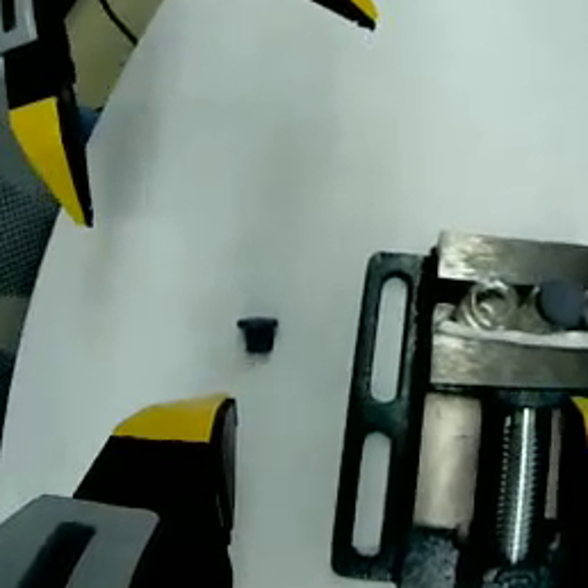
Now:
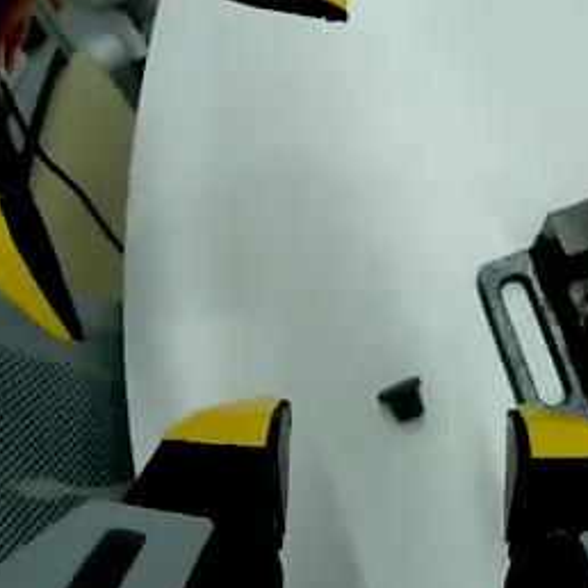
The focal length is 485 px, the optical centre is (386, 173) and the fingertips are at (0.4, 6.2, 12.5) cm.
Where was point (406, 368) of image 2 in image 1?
[274, 309]
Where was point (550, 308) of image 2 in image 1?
[415, 317]
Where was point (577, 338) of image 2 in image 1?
[422, 353]
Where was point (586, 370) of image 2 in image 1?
[417, 384]
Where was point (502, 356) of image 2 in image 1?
[358, 337]
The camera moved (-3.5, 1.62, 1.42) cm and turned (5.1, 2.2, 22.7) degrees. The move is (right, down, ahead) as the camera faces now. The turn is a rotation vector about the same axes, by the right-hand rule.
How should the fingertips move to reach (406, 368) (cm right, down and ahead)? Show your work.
In image 1: (274, 309)
Lens distortion: small
Corrected for the turn = (274, 309) rotated by (-5.1, -2.2, -22.7) degrees = (323, 395)
Disparity in x = 323 - 406 = -83 px
Pixels from centre = 323 - 386 = -63 px
Depth = (focal length · move right - pixels from centre · move ahead) / disparity = (485 · (-3.5) - (-63) · 1.42) / (-83) = (-1697.5 - (-89.46)) / (-83) = -1608.04 / (-83) = 19.4 cm
Right of the camera ≈ 0.8 cm
Down from the camera ≈ 8.3 cm
From the fingertips = (right, down, depth) - fingertips = (0.8, 8.3, 19.4) - (0.4, 6.2, 12.5) = (0.4, 2.1, 6.9) cm
Would closing now pinch that exact spot? no
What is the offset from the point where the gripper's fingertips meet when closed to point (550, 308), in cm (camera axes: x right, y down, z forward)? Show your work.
In image 1: (415, 317)
Lens distortion: too large to triangulate
Depth by eye ≈ 19.1 cm
Right of the camera ≈ 6.9 cm
Down from the camera ≈ 5.7 cm
From the fingertips = (right, down, depth) - fingertips = (6.9, 5.7, 19.1) - (0.4, 6.2, 12.5) = (6.5, -0.5, 6.6) cm
Would closing now pinch that exact spot? no
